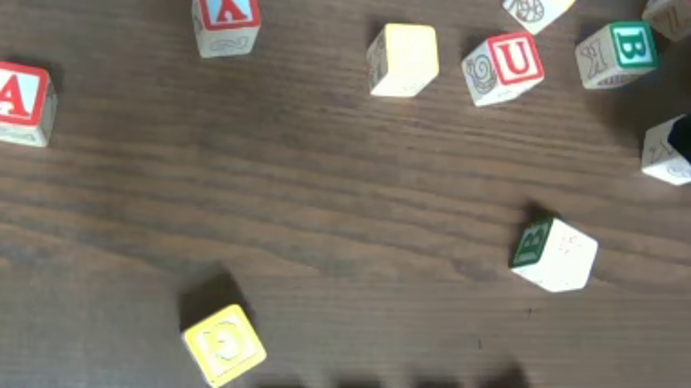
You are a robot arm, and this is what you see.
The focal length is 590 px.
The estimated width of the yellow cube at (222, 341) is 3.1 cm.
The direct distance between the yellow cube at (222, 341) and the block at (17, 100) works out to 15.0 cm.
